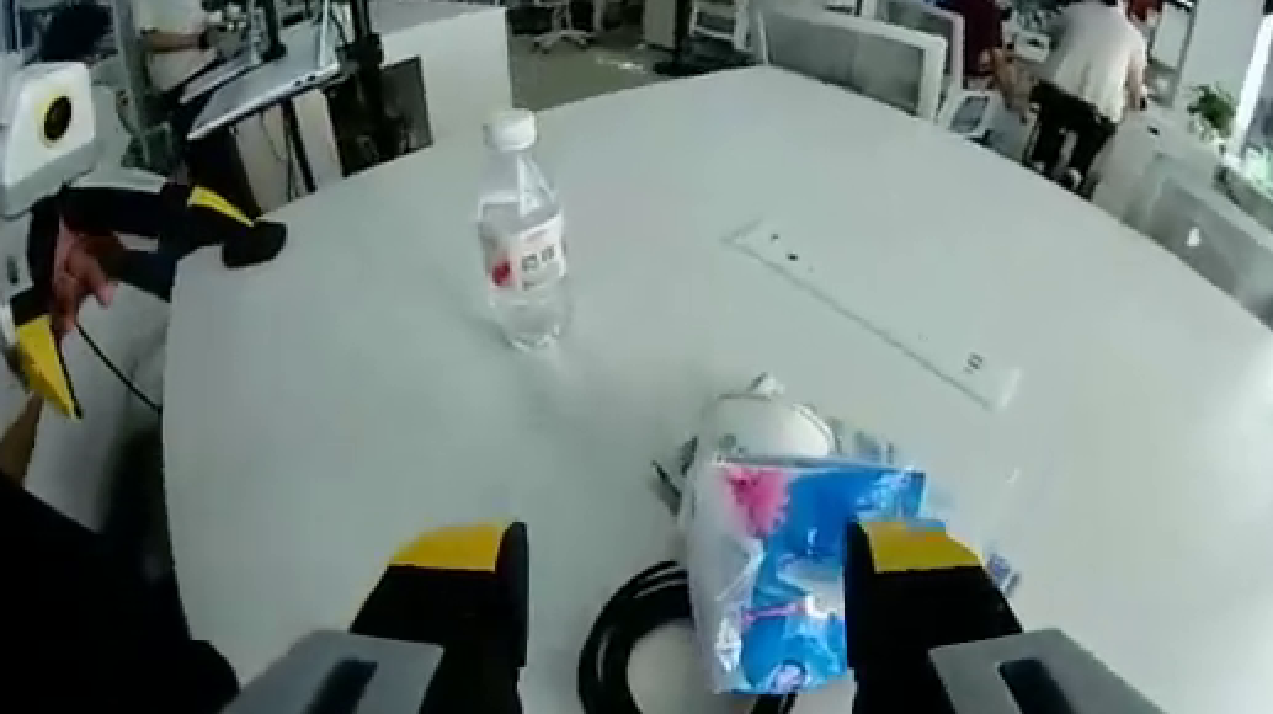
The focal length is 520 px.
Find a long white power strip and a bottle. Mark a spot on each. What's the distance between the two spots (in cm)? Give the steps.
Long white power strip: at (786, 249), depth: about 51.4 cm
Bottle: at (518, 205), depth: about 31.7 cm
Offset in the image plane: about 21.1 cm
Depth offset = 51.4 - 31.7 = 19.7 cm
Distance = sqrt(offset in the image plane^2 + depth offset^2) = sqrt(21.1^2 + 19.7^2) = 28.9 cm
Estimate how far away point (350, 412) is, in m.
0.331
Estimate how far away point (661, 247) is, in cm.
50.9
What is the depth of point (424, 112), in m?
1.894
